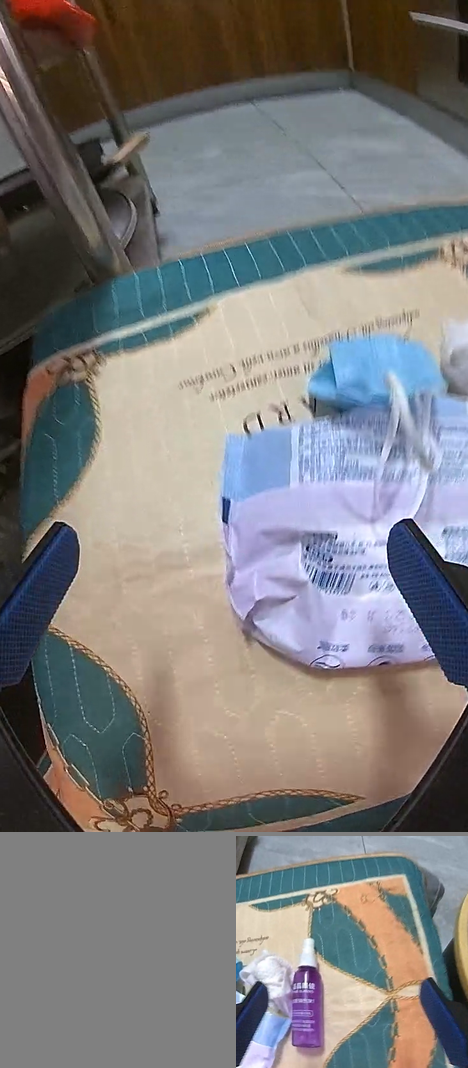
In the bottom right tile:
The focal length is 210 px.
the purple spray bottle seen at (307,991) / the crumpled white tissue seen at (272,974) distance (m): 0.041
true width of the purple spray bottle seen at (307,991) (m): 0.034
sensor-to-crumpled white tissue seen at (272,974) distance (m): 0.215
